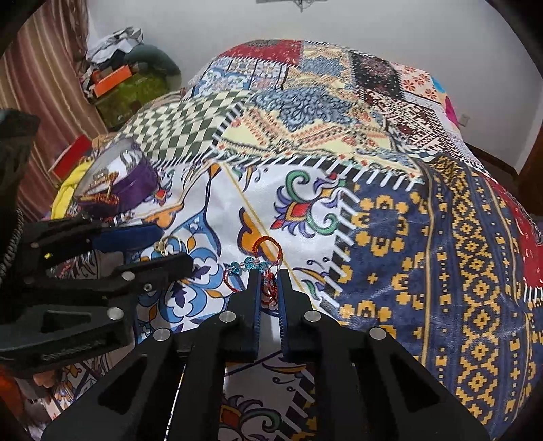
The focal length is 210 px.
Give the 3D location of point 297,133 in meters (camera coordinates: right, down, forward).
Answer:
(0.030, -0.083, 0.177)

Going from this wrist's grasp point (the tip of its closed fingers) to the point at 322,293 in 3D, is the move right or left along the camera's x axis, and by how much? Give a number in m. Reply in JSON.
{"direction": "right", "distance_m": 0.033}

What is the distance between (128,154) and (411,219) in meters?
0.282

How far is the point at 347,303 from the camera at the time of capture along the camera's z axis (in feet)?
0.369

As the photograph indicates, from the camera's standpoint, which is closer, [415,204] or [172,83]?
[415,204]

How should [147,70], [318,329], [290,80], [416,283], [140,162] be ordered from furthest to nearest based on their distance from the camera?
[147,70] > [290,80] > [140,162] > [416,283] > [318,329]

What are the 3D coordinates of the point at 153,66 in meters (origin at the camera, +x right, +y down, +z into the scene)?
(-0.798, -1.132, 1.025)

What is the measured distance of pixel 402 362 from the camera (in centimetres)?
4.8

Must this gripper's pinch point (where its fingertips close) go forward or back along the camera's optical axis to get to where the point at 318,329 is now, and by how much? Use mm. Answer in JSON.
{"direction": "back", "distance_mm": 59}

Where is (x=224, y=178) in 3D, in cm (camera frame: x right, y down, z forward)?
(-2.9, -3.3, 14.7)

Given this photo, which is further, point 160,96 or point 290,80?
point 160,96

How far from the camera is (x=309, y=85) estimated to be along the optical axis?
0.378 metres

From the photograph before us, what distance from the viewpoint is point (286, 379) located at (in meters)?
0.088

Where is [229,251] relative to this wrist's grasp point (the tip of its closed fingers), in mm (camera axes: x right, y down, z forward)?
(-25, -18, 11)

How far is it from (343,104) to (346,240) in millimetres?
200

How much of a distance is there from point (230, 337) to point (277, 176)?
0.337 feet

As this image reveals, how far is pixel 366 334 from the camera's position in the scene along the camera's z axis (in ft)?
0.211

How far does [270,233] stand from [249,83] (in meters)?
0.455

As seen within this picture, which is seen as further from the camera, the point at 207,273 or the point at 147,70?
the point at 147,70

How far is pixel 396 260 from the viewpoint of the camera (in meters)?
0.113

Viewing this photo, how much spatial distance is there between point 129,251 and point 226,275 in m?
0.083

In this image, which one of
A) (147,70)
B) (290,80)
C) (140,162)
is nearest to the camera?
(140,162)

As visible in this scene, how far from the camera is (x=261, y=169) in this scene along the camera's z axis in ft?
0.471

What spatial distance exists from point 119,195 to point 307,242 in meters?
0.169

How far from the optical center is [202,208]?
0.499 ft

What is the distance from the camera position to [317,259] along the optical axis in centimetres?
12.4

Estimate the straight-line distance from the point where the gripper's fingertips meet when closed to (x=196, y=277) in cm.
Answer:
4.8
